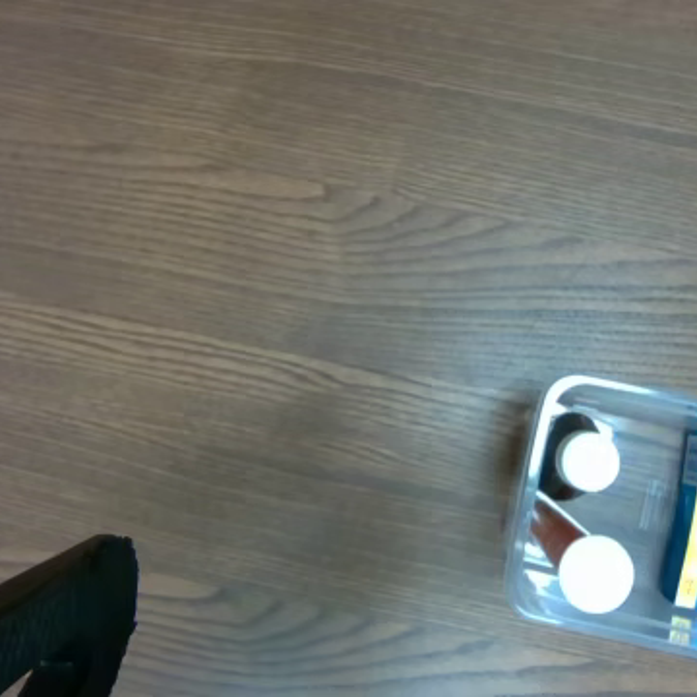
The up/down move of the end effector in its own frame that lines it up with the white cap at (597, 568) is 143 mm down.
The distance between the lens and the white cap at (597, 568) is 286 mm.
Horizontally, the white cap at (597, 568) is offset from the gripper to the right.
